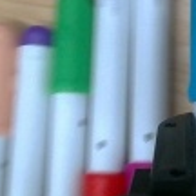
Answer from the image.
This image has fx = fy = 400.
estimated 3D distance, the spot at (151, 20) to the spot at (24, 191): 8.3 cm
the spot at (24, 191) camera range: 16.2 cm
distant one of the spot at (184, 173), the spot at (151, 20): the spot at (151, 20)
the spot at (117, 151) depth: 15.0 cm
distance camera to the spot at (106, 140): 15.1 cm
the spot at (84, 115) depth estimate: 15.9 cm
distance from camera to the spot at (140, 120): 14.8 cm
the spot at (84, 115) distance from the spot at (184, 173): 8.7 cm
